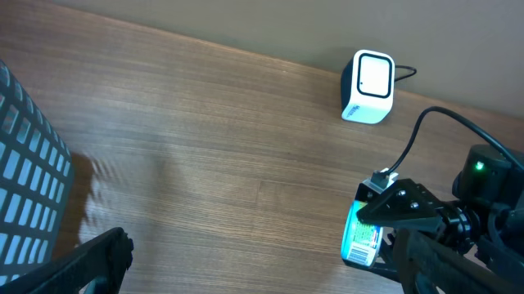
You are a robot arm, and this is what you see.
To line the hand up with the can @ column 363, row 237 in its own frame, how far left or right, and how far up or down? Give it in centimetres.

right 11.0 cm / down 14.3 cm

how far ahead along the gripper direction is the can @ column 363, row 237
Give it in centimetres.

14.5 cm

